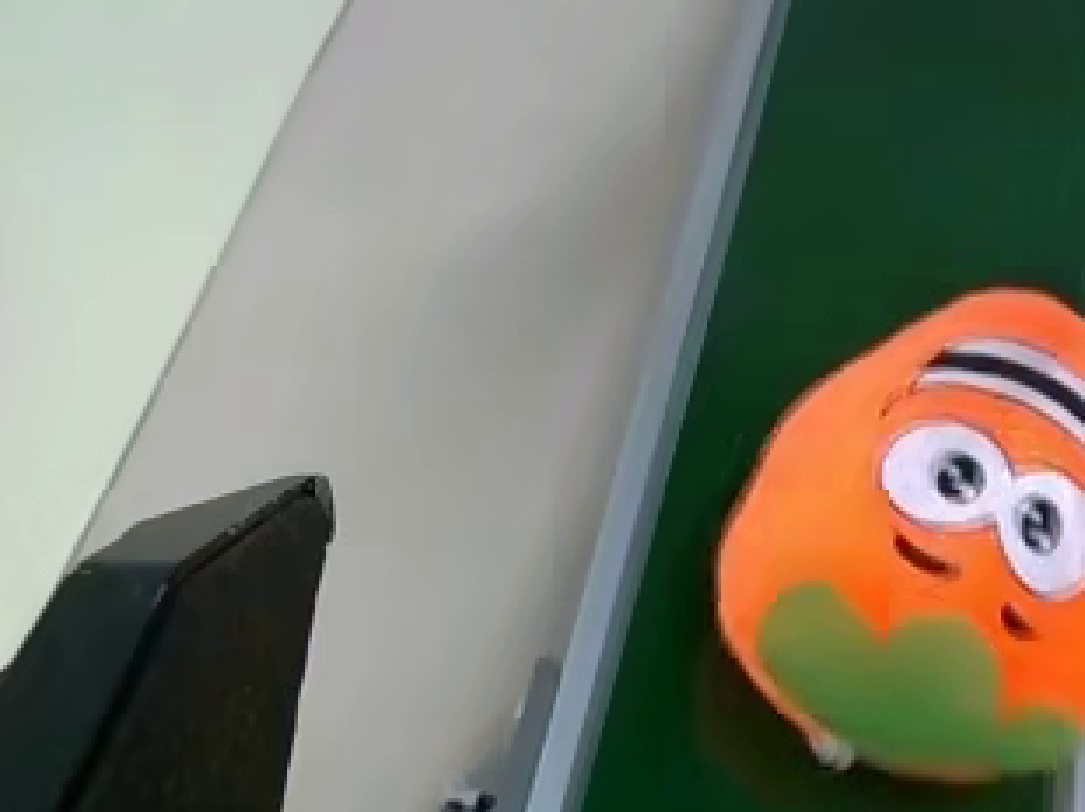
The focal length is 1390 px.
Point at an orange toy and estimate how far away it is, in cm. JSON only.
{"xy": [939, 530], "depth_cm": 19.6}
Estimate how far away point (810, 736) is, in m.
0.230
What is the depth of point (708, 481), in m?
0.256
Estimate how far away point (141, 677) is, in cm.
6.9
